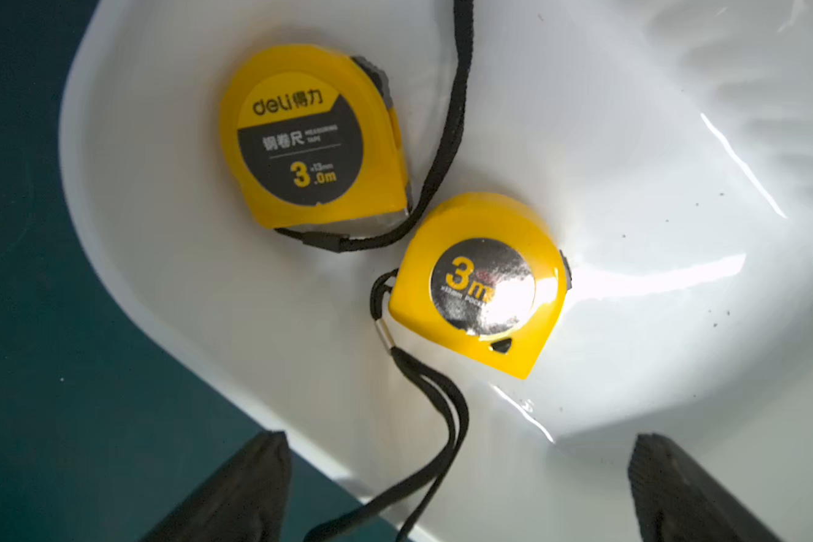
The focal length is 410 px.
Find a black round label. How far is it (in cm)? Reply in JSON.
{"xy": [482, 276], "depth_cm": 13.9}
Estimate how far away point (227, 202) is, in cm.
14.3
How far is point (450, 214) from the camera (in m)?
0.14
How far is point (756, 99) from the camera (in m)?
0.13
